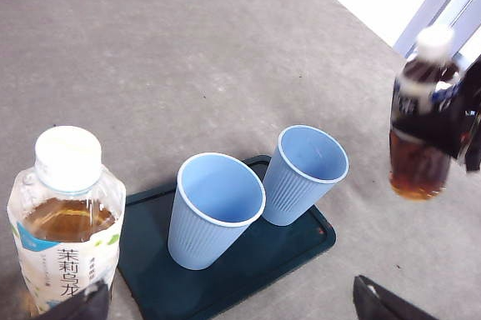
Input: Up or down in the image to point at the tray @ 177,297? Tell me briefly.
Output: Down, as the camera sees it.
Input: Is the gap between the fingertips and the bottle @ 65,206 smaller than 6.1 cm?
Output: no
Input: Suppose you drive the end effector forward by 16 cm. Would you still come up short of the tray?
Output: yes
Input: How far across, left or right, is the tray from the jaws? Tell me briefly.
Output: Something like 5.6 cm to the left.
